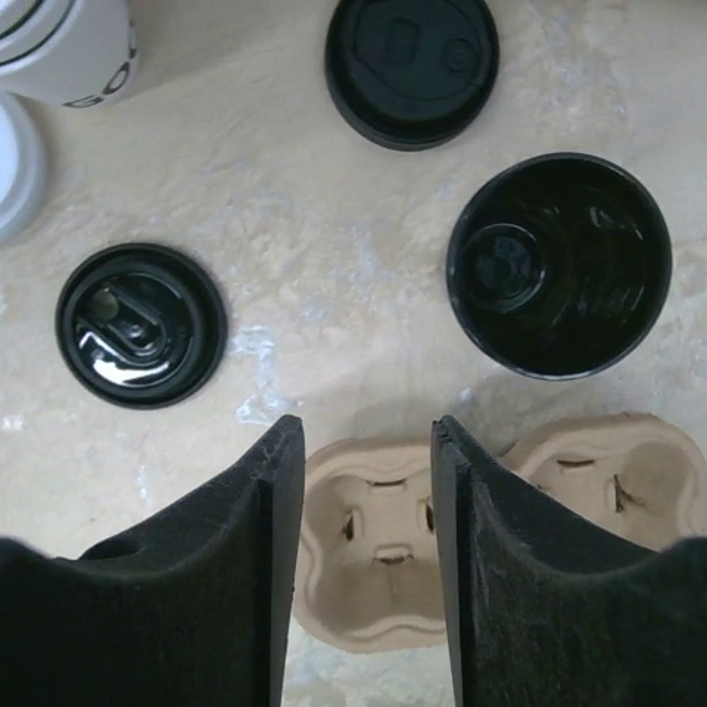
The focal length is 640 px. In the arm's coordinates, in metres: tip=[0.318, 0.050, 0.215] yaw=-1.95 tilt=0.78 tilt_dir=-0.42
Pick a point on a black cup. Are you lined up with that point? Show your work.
Black cup: at (594, 242)
Where the gripper would land if it went straight down: (355, 347)
Gap right in the image ≈ 0.102 m
Gap up in the image ≈ 0.052 m
Image right, in the arm's axes = (cos(yaw), sin(yaw)) = (cos(-1.95), sin(-1.95)) = (-0.370, -0.929)
Image up, in the arm's axes = (-sin(yaw), cos(yaw)) = (0.929, -0.370)
Move = gap right * image right + gap up * image up = 0.102 * (-0.370, -0.929) + 0.052 * (0.929, -0.370) = (0.011, -0.114) m
New position = tip + move = (0.318, 0.050) + (0.011, -0.114) = (0.329, -0.064) m
Length of the move = sqrt(0.011^2 + (-0.114)^2) = 0.115 m
Lined up (within 0.02 m)? 0.115 >= 0.02, so no
